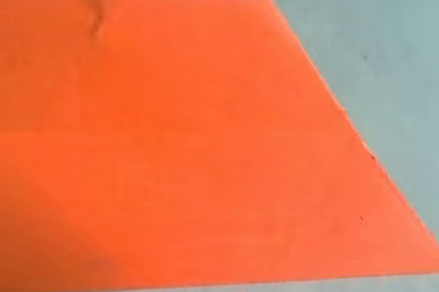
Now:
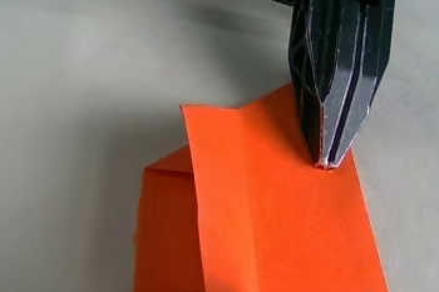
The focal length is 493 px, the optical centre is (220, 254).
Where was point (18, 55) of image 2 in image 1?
out of view
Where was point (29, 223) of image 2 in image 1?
out of view
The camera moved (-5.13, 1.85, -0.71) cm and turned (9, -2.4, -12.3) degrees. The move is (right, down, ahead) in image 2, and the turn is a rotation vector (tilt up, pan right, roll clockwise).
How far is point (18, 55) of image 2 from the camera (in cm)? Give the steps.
In image 1: out of view, so can't triangulate
Depth ≈ 15.5 cm
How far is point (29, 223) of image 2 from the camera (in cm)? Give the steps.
In image 1: out of view, so can't triangulate
Depth ≈ 12.6 cm
